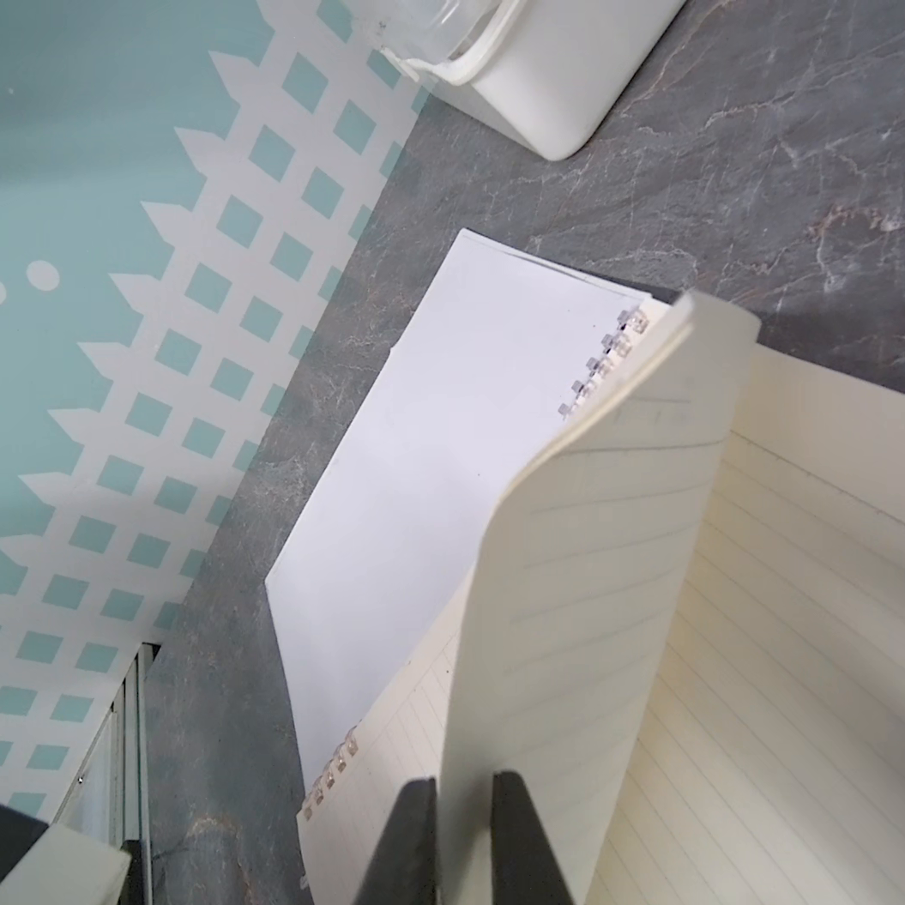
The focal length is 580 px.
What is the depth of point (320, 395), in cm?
45.6
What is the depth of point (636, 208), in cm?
24.8
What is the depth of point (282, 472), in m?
0.46
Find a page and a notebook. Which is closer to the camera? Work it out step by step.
Page: at (512, 319), depth ~ 29.1 cm
Notebook: at (878, 680), depth ~ 13.2 cm
Compare the depths: 13.2 < 29.1
Closer to the camera: notebook
